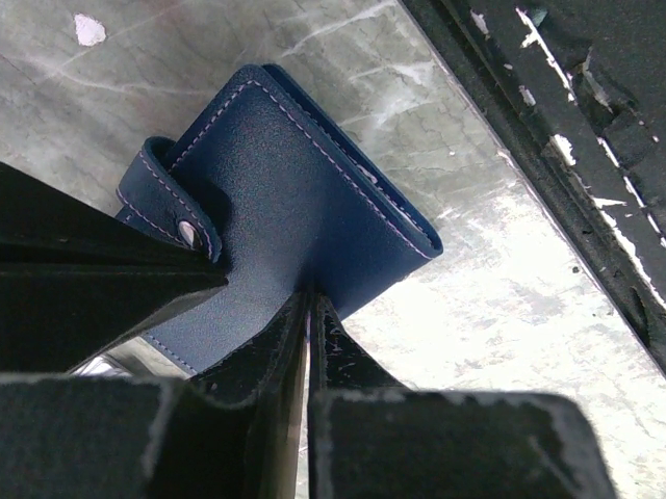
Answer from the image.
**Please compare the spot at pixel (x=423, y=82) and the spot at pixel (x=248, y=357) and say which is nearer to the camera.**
The spot at pixel (x=248, y=357).

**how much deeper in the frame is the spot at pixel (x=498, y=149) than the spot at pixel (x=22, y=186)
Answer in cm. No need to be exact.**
~3 cm.

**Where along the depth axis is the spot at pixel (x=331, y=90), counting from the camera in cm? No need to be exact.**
~13 cm.

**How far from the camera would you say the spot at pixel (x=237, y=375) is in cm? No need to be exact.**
~8 cm.

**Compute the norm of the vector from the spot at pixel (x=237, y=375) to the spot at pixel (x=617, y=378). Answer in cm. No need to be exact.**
~14 cm.

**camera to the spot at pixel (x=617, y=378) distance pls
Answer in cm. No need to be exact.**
~16 cm.

